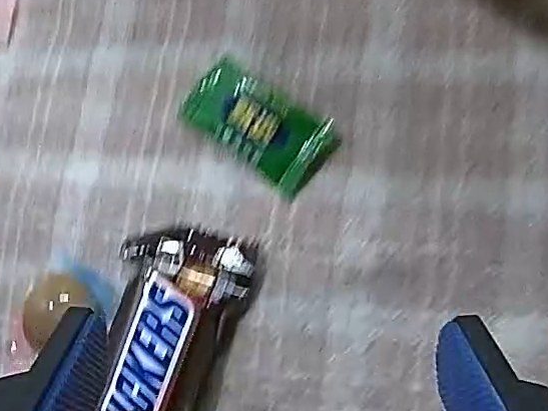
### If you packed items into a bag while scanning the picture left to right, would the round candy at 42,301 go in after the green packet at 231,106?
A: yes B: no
B: no

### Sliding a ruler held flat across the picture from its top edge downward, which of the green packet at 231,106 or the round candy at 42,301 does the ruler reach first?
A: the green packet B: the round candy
A: the green packet

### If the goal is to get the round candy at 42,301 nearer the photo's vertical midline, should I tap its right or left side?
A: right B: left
B: left

